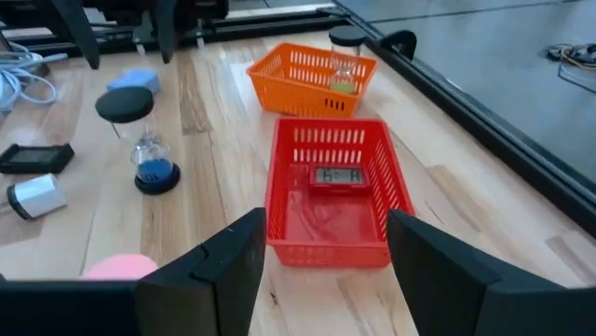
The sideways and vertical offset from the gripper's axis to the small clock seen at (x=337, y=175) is 2.9 centimeters to the right and 6.1 centimeters down.
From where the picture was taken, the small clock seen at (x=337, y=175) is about 31.5 centimeters away.
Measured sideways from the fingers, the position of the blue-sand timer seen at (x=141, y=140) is 15.8 centimeters to the left.
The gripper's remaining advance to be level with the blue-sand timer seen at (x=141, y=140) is 17.6 centimeters.
